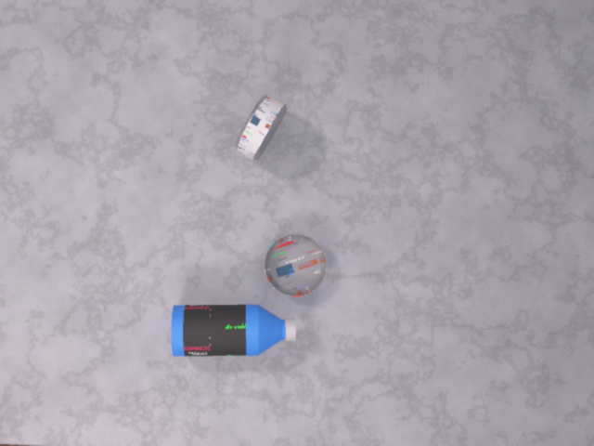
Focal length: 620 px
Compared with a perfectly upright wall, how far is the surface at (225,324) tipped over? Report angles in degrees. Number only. 72
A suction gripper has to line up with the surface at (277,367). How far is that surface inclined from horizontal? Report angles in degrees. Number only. 0
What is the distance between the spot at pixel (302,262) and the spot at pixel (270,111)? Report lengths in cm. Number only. 21
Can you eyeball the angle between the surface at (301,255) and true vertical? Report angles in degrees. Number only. 90
